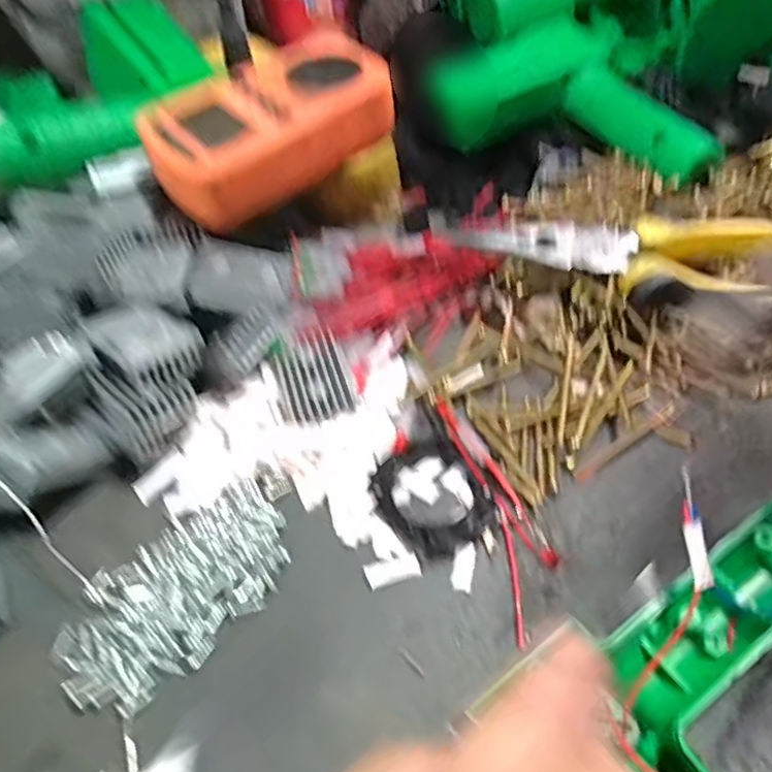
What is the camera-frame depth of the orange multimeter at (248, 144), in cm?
33.7
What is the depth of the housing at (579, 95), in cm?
37.9
